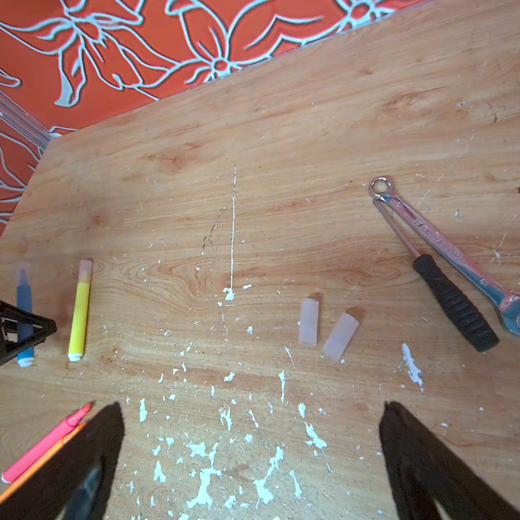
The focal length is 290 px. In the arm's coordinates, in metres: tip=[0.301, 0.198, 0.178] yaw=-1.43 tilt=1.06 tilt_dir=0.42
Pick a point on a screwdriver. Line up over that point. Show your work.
Screwdriver: at (453, 306)
Where the gripper would land: (343, 425)
Offset right in the image: about 0.091 m
Offset up in the image: about 0.068 m
Image right, in the arm's axes = (cos(yaw), sin(yaw)) = (cos(-1.43), sin(-1.43)) = (0.140, -0.990)
Image up, in the arm's axes = (-sin(yaw), cos(yaw)) = (0.990, 0.140)
Move = offset right * image right + offset up * image up = 0.091 * (0.140, -0.990) + 0.068 * (0.990, 0.140) = (0.080, -0.081) m
New position = tip + move = (0.301, 0.198) + (0.080, -0.081) = (0.381, 0.117) m
Length of the move = sqrt(0.080^2 + (-0.081)^2) = 0.114 m
Lined up before moving (within 0.02 m)? 0.114 >= 0.02, so no
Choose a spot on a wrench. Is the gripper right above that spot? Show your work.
Wrench: at (449, 251)
Where the gripper would land: (343, 425)
Offset right in the image: about 0.104 m
Offset up in the image: about 0.114 m
Image right, in the arm's axes = (cos(yaw), sin(yaw)) = (cos(-1.43), sin(-1.43)) = (0.140, -0.990)
Image up, in the arm's axes = (-sin(yaw), cos(yaw)) = (0.990, 0.140)
Move = offset right * image right + offset up * image up = 0.104 * (0.140, -0.990) + 0.114 * (0.990, 0.140) = (0.127, -0.087) m
New position = tip + move = (0.301, 0.198) + (0.127, -0.087) = (0.428, 0.111) m
Length of the move = sqrt(0.127^2 + (-0.087)^2) = 0.154 m
Lined up (within 0.02 m)? 0.154 >= 0.02, so no
